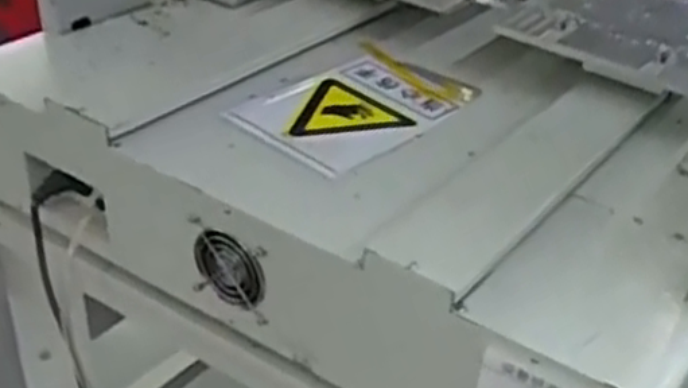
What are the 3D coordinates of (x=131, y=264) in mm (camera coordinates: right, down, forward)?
(-195, 66, 854)

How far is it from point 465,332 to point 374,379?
12.3 centimetres

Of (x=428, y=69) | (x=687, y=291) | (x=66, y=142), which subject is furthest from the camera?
(x=428, y=69)

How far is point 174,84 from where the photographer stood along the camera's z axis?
2.902 feet

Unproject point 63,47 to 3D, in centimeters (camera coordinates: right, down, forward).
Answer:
(-28.5, -14.9, 96.6)

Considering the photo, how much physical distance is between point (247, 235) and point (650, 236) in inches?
12.87

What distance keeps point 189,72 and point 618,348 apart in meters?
0.510

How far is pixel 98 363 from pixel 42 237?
534 mm

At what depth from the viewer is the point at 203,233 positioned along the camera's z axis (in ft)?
2.502

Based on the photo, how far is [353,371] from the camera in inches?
28.55

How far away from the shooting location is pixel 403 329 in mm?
665

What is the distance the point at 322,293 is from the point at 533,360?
0.608 feet

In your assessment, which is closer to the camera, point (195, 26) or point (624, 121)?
point (624, 121)

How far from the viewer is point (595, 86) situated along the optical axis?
903 mm

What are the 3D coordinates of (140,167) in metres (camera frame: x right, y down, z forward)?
(-0.171, -0.022, 0.787)

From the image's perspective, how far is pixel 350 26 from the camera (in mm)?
1024

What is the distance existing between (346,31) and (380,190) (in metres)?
0.326

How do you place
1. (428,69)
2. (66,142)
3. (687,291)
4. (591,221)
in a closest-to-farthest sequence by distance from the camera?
1. (687,291)
2. (591,221)
3. (66,142)
4. (428,69)

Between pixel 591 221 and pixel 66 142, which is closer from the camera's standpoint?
pixel 591 221

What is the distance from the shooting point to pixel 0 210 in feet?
3.204

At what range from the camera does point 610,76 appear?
2.954ft

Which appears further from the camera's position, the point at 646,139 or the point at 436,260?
the point at 646,139

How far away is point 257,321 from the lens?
768 mm
